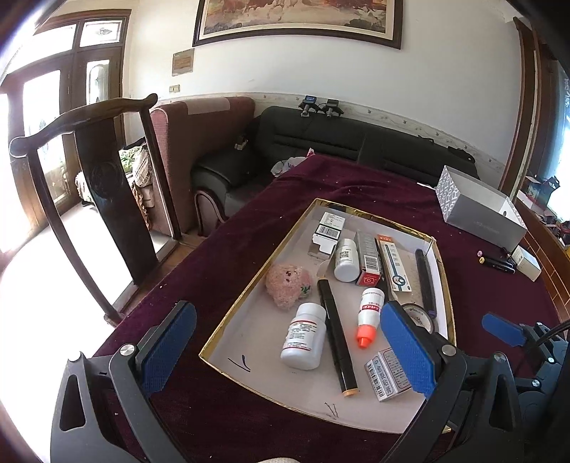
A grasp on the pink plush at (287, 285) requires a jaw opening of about 4.9 centimetres.
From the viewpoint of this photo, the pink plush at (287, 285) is 22.1 centimetres away.
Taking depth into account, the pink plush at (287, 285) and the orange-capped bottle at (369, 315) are 9.1 centimetres apart.
